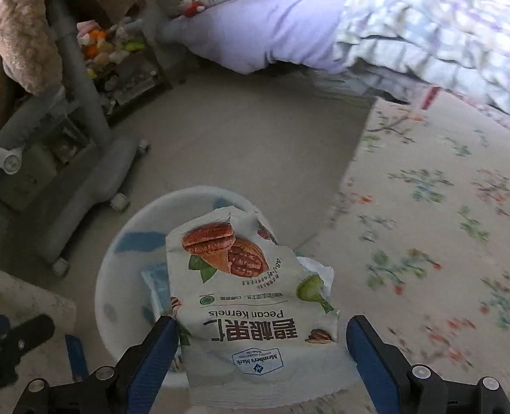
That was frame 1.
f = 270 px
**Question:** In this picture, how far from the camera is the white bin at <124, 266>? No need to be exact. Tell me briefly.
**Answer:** It's roughly 25 centimetres from the lens.

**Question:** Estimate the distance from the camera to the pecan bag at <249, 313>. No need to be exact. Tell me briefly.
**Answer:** About 10 centimetres.

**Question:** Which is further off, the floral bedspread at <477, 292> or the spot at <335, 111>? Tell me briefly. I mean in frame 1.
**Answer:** Looks like the spot at <335, 111>.

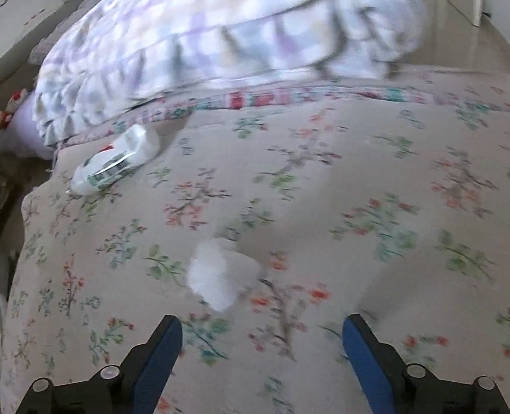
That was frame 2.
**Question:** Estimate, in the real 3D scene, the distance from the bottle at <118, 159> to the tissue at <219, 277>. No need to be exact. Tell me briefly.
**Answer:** My estimate is 16 centimetres.

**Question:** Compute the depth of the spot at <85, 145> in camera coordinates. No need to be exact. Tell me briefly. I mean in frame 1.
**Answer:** Maybe 128 centimetres.

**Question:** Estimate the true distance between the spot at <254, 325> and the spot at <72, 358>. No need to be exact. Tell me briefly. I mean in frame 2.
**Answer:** Somewhere around 17 centimetres.

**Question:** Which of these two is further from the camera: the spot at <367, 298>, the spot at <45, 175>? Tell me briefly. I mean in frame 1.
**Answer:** The spot at <45, 175>, it's more distant.

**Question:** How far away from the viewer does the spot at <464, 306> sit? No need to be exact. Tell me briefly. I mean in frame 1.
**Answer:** Roughly 12 centimetres from the viewpoint.

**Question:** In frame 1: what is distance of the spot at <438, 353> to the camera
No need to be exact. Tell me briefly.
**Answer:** Maybe 11 centimetres.

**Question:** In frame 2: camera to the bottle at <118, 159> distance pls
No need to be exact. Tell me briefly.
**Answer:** I'd say 22 centimetres.

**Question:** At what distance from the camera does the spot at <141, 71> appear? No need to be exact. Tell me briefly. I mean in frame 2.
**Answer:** 22 centimetres or so.

